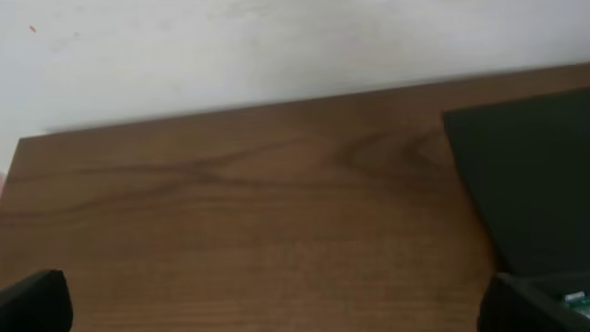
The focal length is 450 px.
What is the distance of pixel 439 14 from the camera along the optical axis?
56.3cm

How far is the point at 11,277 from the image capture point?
600 millimetres

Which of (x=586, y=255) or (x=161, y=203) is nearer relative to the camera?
(x=586, y=255)

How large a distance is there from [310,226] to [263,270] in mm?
78

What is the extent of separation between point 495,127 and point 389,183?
152mm

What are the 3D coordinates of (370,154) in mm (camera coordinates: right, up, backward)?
(97, 15, -592)

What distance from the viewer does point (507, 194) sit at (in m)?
0.503

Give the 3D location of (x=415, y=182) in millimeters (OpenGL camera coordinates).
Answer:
(148, -20, -564)

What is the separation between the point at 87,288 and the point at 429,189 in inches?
17.75

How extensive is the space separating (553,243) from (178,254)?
1.374 ft

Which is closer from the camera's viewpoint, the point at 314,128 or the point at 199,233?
the point at 199,233

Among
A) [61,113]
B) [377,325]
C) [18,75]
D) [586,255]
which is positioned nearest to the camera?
[586,255]

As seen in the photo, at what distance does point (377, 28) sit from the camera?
0.582 m

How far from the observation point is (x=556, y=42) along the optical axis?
0.598 meters

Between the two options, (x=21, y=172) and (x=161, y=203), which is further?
(x=21, y=172)

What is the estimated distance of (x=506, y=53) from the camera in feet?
2.025

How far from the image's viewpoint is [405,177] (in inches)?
22.42

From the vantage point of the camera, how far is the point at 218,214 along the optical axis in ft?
1.937

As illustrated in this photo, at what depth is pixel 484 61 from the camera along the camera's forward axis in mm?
629

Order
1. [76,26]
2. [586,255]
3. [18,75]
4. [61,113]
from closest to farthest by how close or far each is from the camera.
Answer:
1. [586,255]
2. [76,26]
3. [18,75]
4. [61,113]

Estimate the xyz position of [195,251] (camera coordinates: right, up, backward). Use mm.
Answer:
(-128, -108, -572)

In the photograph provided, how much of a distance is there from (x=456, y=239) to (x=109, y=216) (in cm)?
45.2

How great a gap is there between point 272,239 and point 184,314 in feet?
0.451
